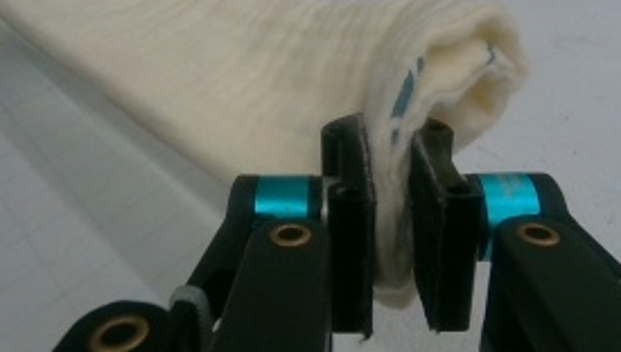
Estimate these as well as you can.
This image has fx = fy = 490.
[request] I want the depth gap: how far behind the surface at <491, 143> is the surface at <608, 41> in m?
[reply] 0.048 m
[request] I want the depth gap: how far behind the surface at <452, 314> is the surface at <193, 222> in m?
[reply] 0.123 m
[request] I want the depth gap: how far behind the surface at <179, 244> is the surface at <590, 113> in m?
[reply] 0.030 m
